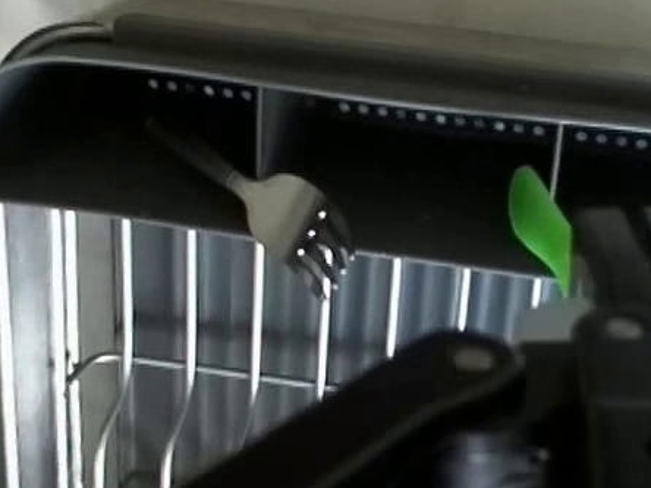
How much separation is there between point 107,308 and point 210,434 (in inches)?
3.02

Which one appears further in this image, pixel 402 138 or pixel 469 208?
pixel 402 138

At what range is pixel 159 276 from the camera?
507 millimetres

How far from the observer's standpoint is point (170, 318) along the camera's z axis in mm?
511

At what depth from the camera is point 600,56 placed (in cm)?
39.1

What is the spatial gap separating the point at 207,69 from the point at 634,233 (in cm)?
20.9

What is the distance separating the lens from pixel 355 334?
49.1 cm

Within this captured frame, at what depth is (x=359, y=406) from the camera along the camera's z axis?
0.371 ft

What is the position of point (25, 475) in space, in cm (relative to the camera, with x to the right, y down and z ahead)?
(-12.5, 9.7, 47.9)

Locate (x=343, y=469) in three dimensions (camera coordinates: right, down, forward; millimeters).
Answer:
(2, 21, 104)

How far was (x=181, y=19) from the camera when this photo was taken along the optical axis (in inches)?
14.88

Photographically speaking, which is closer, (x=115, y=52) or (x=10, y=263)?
(x=115, y=52)

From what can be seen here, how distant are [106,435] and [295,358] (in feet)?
0.328

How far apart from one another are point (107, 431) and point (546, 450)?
43.1cm

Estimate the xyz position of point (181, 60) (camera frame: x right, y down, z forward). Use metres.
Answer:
(-0.046, -0.059, 0.349)

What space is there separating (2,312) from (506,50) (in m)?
0.220

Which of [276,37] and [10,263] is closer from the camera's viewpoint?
[276,37]

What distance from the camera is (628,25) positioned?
45.1 cm

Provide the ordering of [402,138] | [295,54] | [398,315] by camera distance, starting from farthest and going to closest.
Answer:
[398,315]
[402,138]
[295,54]

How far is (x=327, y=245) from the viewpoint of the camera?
34.6 cm

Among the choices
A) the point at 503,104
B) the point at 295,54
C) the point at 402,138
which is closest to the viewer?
the point at 503,104

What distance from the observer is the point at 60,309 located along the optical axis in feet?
1.583

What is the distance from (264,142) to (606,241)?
21.4 cm
